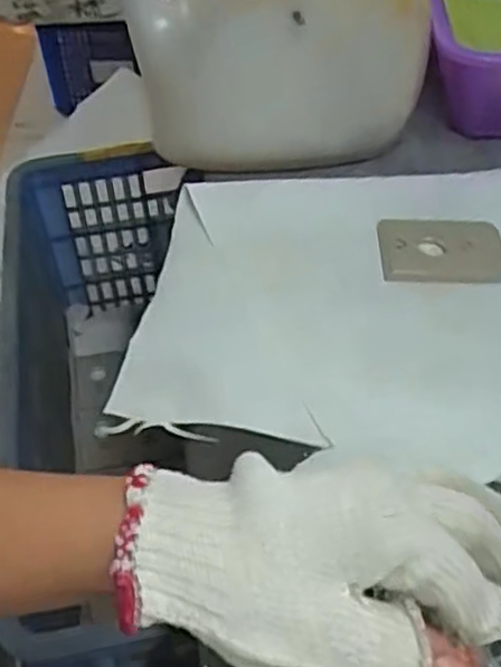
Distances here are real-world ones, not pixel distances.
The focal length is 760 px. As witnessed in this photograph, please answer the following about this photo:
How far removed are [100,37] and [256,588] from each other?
1.52 meters

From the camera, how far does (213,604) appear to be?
264 millimetres

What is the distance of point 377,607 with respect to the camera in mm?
274

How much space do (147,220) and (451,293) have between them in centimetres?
45.2

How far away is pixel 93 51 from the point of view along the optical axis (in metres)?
1.60

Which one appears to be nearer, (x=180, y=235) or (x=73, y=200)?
(x=180, y=235)

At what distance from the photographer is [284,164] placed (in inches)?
21.30

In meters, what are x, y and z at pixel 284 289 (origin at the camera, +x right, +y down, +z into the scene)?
(0.020, -0.026, 0.450)

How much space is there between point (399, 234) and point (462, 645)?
0.27 metres

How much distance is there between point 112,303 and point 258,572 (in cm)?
67.6

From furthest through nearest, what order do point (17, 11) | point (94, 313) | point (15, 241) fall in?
point (17, 11) → point (94, 313) → point (15, 241)

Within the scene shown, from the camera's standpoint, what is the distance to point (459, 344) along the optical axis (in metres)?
0.44

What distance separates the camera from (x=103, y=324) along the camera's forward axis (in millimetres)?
916

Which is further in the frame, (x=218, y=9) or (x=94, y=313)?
(x=94, y=313)

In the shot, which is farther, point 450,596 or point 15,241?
point 15,241

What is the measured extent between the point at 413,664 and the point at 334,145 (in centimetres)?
35.6

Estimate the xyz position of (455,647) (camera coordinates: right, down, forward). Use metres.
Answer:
(0.071, 0.108, 0.278)

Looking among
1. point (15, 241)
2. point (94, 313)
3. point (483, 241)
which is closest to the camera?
point (483, 241)

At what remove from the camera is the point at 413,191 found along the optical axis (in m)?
0.51

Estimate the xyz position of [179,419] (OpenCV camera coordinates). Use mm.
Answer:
(-38, 45, 413)

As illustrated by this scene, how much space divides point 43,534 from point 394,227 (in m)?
0.30

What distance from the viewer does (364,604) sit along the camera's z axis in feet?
0.89

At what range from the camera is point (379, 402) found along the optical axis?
412mm
